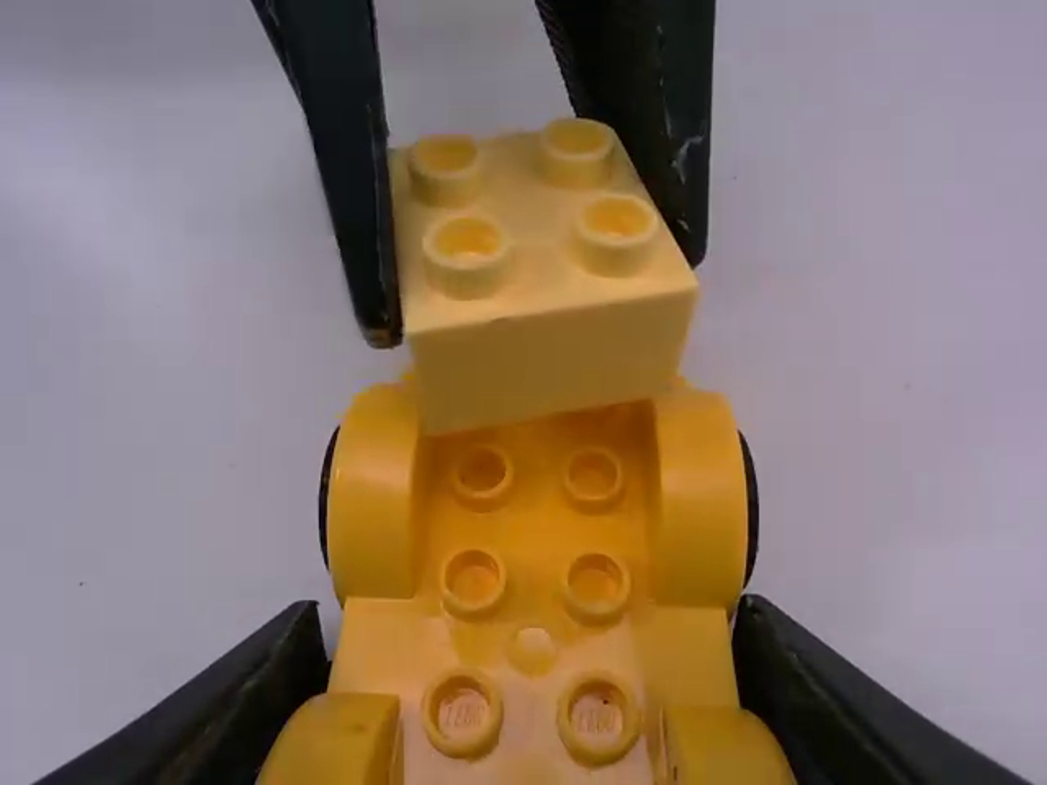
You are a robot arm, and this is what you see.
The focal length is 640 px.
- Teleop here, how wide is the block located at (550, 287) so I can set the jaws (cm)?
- 3.2 cm
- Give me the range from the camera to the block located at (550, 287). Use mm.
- 71 mm
